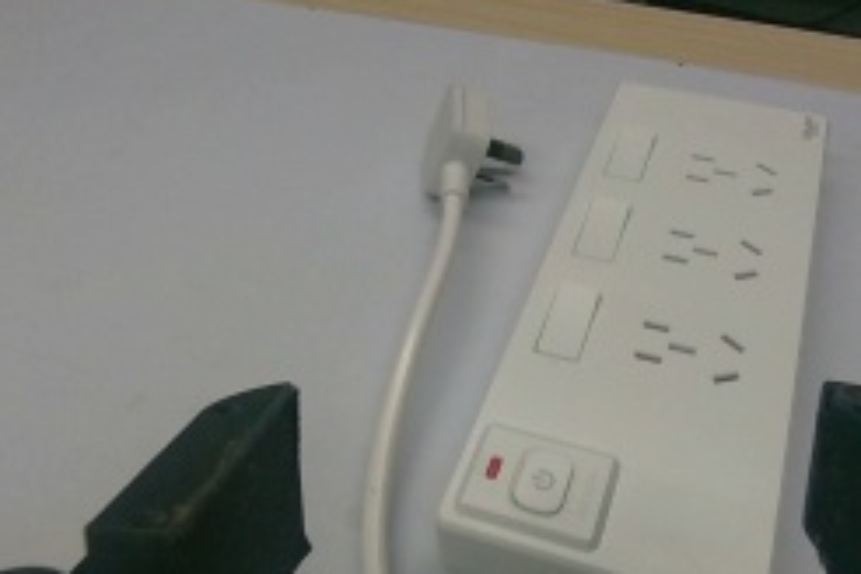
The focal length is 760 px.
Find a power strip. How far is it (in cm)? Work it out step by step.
Position in the image: (656, 334)
Edges: (513, 331), (791, 387)
Span in the image = √((791 - 513)² + (387 - 331)²) = 284 px
Physical span ≈ 8.4 cm
Distance from the camera = focal length · physical span / span in the image = 760 · 8.4 / 284 = 22.5 cm
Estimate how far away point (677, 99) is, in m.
0.310
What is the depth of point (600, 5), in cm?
44.7
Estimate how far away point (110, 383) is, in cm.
26.0
